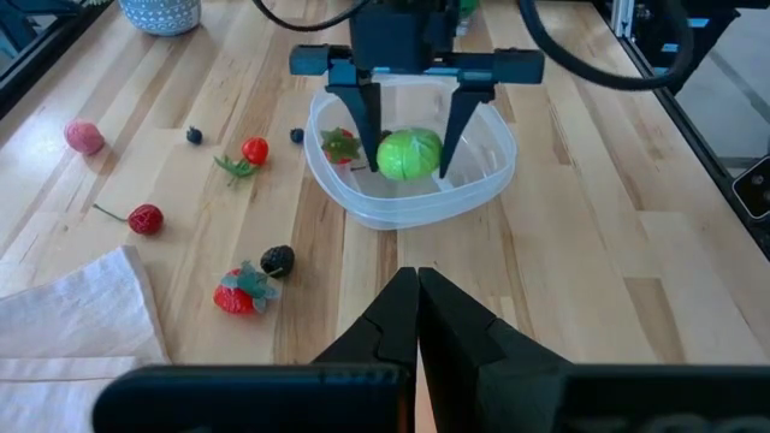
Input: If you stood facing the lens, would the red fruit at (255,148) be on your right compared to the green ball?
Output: yes
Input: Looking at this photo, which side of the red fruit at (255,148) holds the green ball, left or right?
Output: right
